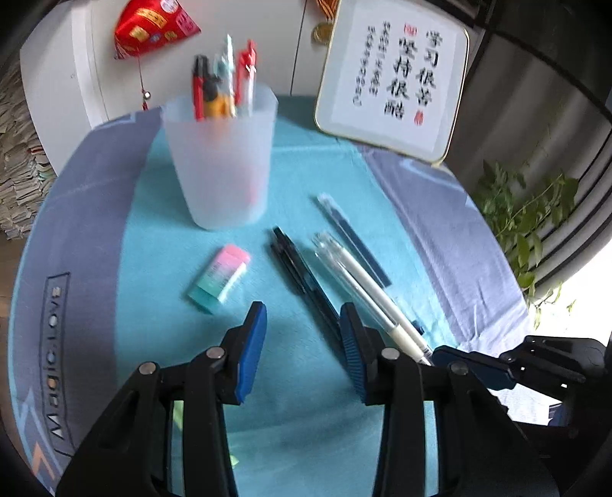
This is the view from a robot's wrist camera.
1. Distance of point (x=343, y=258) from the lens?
17.1 centimetres
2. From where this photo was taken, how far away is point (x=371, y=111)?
24.9 centimetres
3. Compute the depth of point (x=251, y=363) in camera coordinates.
8.1 centimetres
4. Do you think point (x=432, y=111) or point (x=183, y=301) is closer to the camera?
point (x=183, y=301)
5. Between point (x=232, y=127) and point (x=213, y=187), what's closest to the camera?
point (x=232, y=127)
